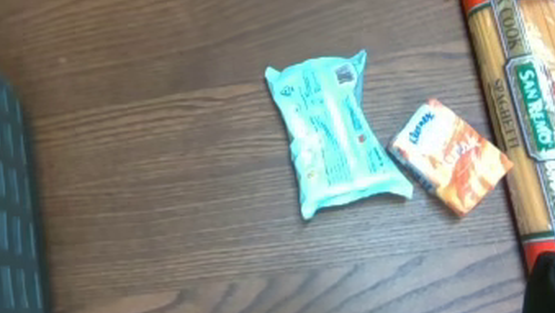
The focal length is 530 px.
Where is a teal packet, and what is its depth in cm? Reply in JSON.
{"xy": [347, 171], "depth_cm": 39.1}
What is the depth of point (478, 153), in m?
0.381
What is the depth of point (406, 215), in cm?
40.1
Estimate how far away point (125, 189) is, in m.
0.444
